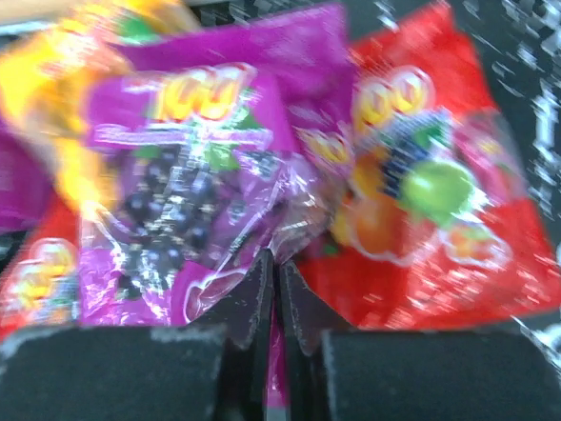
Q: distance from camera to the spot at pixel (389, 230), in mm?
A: Its depth is about 204 mm.
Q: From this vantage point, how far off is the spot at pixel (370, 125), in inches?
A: 8.3 in, roughly.
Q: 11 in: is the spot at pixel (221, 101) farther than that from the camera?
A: No.
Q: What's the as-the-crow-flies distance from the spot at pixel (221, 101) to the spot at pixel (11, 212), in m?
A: The distance is about 0.222 m.
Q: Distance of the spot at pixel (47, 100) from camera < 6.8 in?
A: No.
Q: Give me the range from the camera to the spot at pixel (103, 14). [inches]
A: About 8.9 in from the camera.
